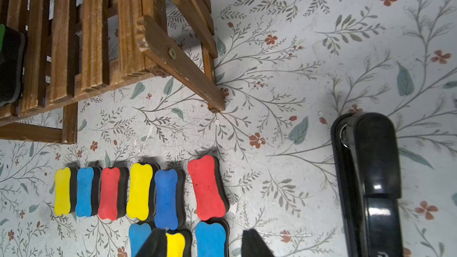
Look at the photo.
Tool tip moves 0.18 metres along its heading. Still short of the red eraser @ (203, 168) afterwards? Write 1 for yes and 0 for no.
0

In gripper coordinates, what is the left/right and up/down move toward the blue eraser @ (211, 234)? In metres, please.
Shift 0.01 metres right and 0.13 metres down.

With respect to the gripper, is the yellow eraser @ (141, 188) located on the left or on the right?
Left, as far as I can tell.

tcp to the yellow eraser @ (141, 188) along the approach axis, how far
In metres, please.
Close to 0.16 metres.

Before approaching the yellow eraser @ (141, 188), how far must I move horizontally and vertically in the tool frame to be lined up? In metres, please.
Move 0.09 metres left and 0.12 metres down.

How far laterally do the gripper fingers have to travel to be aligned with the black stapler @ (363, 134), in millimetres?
130 millimetres right, more or less.

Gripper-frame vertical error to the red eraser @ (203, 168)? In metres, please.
Move the gripper 0.07 metres down.

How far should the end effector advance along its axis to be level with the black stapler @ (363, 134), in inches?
3 inches ahead.

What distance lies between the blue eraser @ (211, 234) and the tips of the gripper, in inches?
It's 6 inches.

